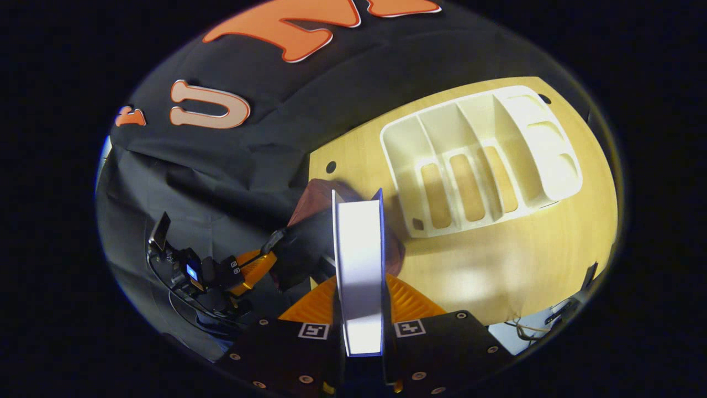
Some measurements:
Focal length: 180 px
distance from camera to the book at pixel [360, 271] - 12cm.
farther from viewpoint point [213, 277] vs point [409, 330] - Point [213, 277].
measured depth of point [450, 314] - 7cm.
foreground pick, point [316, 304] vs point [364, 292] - Point [316, 304].
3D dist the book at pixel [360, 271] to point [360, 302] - 3cm.
